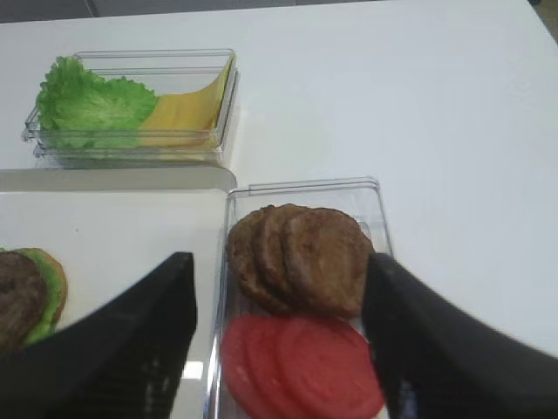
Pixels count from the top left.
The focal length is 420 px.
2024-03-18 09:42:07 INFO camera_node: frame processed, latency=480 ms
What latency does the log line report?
480 ms

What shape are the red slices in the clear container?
Round, flat discs

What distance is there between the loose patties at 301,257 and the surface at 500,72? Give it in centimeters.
about 38.0 centimetres

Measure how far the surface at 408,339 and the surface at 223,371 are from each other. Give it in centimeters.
about 20.9 centimetres

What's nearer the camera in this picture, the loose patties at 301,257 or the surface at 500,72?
the loose patties at 301,257

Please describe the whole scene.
Clear containers of burger ingredients sit on a pale surface, with leafy green lettuce and yellow slices in one and brown patties and red slices in another. Part of a brown patty on something green shows at the left edge. Two dark, blurry gripper fingers reach in from the bottom.

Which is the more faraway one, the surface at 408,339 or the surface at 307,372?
the surface at 307,372

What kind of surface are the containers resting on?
They are on a plain, light-coloured, flat surface.

